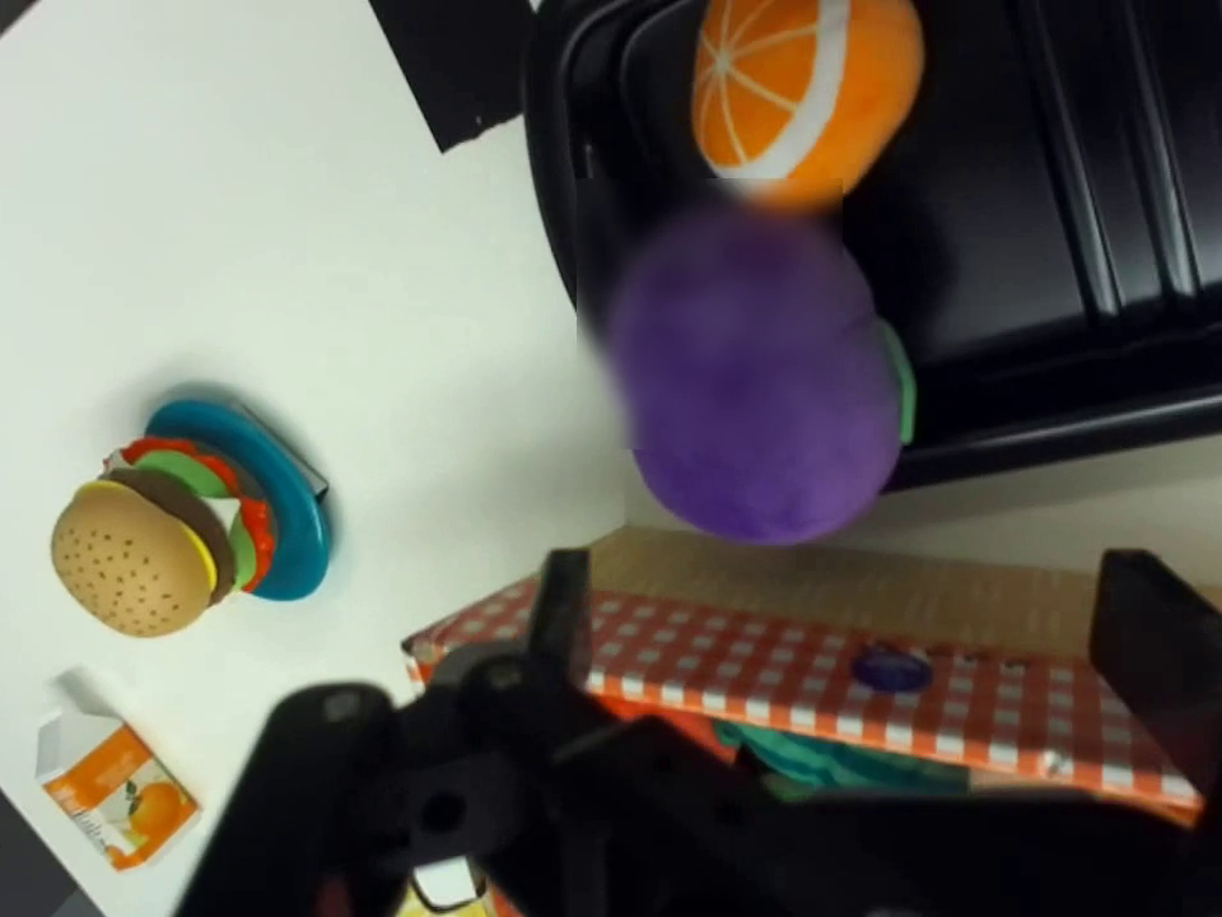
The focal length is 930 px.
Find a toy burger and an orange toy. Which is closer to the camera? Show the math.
Toy burger: at (191, 526), depth: about 36.7 cm
Orange toy: at (808, 61), depth: about 19.2 cm
Compare the depths: 19.2 < 36.7
Closer to the camera: orange toy
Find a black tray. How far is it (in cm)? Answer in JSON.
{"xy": [1153, 218], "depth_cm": 22.4}
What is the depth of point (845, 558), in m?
0.300
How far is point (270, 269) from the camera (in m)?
0.343
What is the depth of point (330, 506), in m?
0.394
